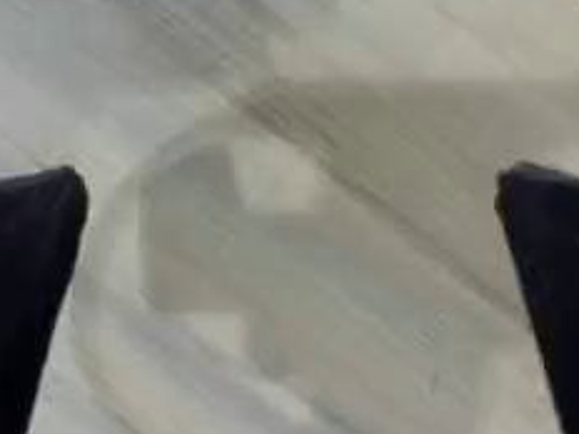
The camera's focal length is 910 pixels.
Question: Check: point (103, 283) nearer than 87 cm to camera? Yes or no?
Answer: Yes.

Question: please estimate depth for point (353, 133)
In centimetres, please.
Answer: 41.3 cm.

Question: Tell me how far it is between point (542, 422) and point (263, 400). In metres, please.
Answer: 0.131 m.

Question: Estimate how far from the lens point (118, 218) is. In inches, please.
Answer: 16.4 in.

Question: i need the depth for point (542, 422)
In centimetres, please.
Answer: 43.7 cm.

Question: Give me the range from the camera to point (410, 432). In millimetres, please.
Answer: 435 mm.

